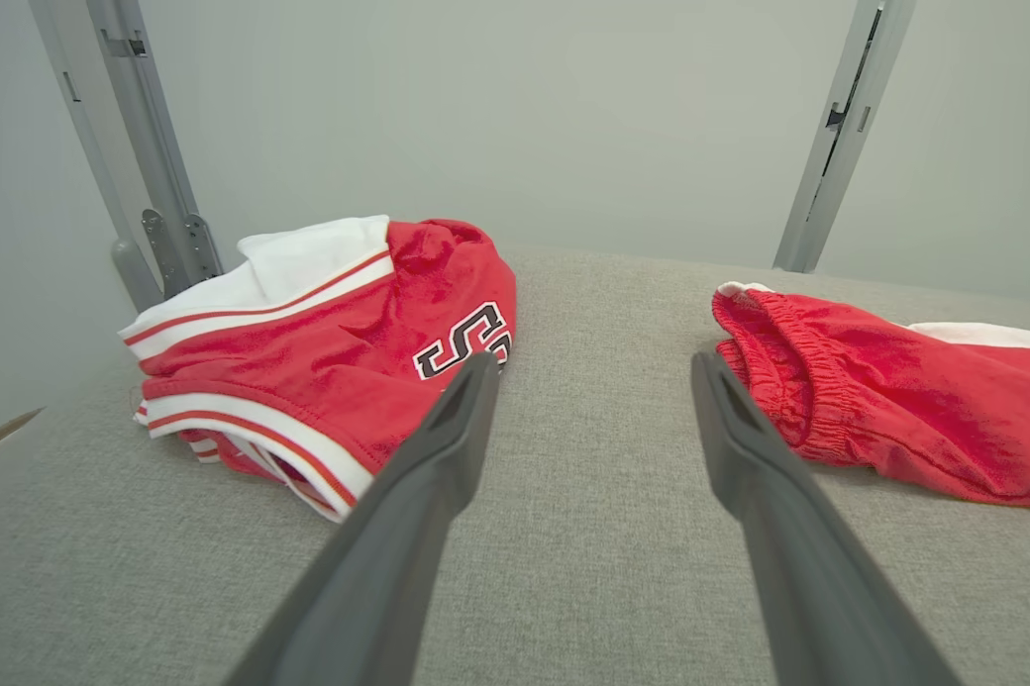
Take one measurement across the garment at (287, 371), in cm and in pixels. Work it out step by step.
Actual span: about 21.0 cm
Endpoints: (198, 457), (444, 221)
Apparent span = sqrt((444 - 198)^2 + (457 - 221)^2) = 341 px
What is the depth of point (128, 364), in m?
0.29
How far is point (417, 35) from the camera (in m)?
0.65
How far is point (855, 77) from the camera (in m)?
0.67
